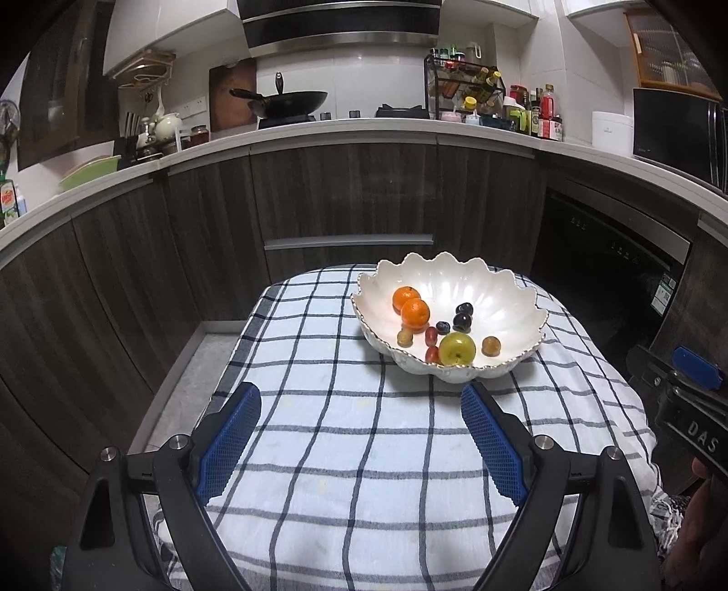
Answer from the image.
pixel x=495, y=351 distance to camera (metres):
0.344
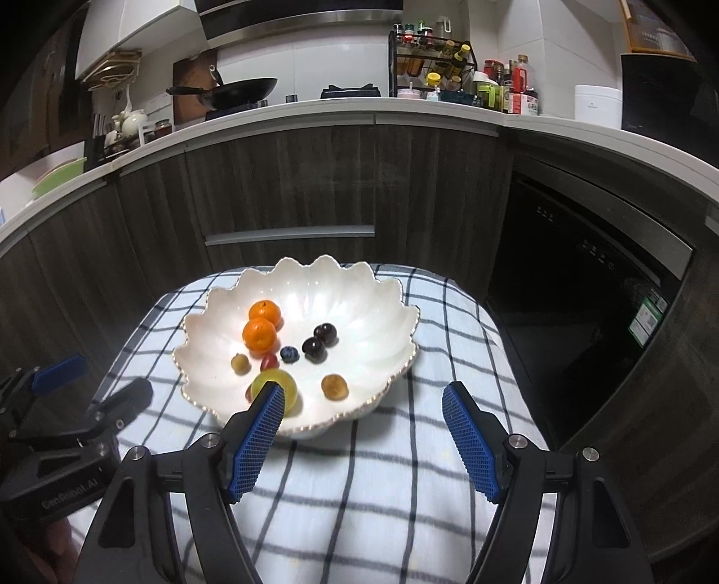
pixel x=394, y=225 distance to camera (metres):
0.808
